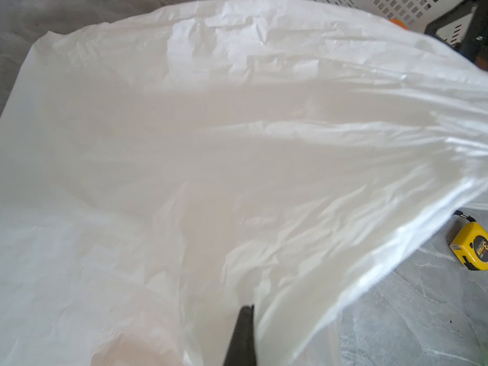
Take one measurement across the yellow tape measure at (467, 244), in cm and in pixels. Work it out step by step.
Actual size ≈ 5.8 cm
Opposite edges: (456, 256), (483, 229)
Size in the image = √((483 - 456)² + (256 - 229)²) = 38 px
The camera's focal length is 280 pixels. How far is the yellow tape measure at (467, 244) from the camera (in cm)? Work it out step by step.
Distance = focal length × actual size / size in the image = 280 × 5.8 / 38 = 42.7 cm
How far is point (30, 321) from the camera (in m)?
0.209
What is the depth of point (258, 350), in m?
0.073
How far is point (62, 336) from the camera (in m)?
0.209
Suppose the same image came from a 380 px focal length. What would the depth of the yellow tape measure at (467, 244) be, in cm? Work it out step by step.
Distance = focal length × actual size / size in the image = 380 × 5.8 / 38 = 58.0 cm
